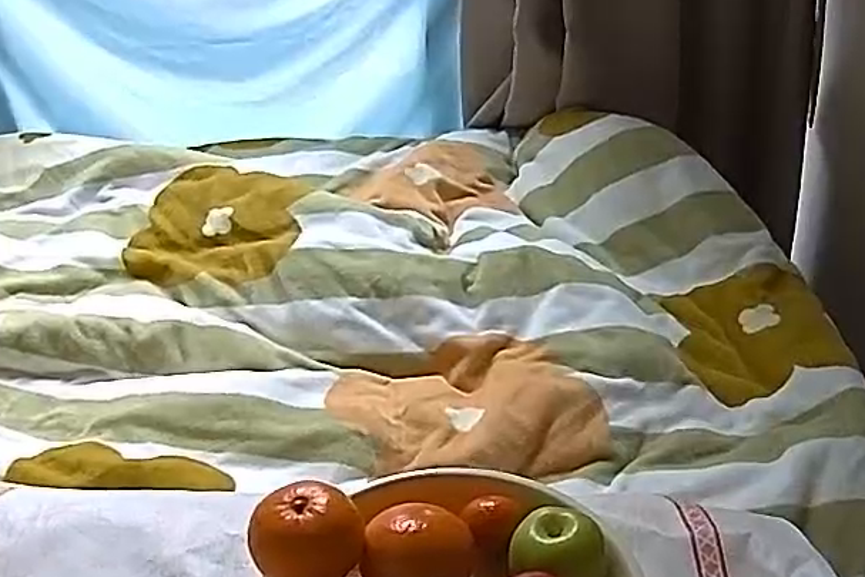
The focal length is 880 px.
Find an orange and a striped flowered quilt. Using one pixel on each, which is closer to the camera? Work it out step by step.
Orange: pixel (305, 532), depth ≈ 41.9 cm
Striped flowered quilt: pixel (559, 299), depth ≈ 96.1 cm
Depths: 41.9 < 96.1
Closer to the camera: orange
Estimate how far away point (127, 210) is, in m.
1.194
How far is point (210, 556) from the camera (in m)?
0.505
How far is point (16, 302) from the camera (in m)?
1.051
